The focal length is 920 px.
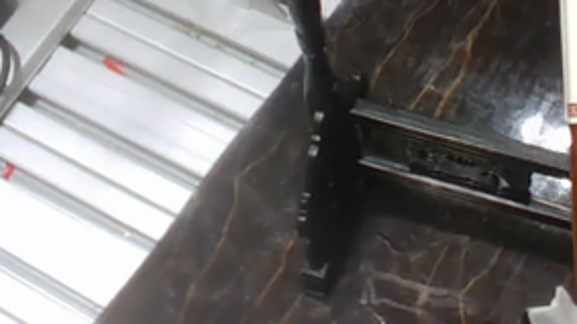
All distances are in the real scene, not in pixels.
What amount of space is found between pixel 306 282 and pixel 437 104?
5.48 inches

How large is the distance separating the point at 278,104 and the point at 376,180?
0.082 meters

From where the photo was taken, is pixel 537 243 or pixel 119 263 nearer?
pixel 537 243

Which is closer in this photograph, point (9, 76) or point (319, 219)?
point (319, 219)

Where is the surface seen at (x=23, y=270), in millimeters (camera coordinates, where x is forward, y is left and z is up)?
(547, 144, -59)

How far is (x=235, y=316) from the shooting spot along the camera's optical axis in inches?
20.10

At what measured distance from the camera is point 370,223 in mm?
525

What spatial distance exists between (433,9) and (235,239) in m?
0.197

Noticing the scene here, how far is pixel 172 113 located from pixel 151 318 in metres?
0.132

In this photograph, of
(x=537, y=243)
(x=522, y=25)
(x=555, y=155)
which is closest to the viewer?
(x=555, y=155)

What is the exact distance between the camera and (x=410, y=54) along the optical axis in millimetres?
578

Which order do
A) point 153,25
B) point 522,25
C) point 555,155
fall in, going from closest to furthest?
point 555,155 < point 522,25 < point 153,25

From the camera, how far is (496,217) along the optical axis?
514 mm

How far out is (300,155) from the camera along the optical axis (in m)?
0.553

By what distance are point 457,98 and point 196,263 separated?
0.596 ft

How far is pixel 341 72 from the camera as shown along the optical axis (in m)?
0.579

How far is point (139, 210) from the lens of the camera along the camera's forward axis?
555 millimetres

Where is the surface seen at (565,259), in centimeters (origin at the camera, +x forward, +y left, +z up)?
(49.5, -15.2, -5.5)

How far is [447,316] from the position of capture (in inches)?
19.34

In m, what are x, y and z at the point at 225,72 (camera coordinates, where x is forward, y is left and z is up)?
(0.594, 0.039, 0.057)

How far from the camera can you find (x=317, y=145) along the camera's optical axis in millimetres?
433

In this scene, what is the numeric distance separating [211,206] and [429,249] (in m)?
0.129

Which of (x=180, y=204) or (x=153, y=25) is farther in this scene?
(x=153, y=25)
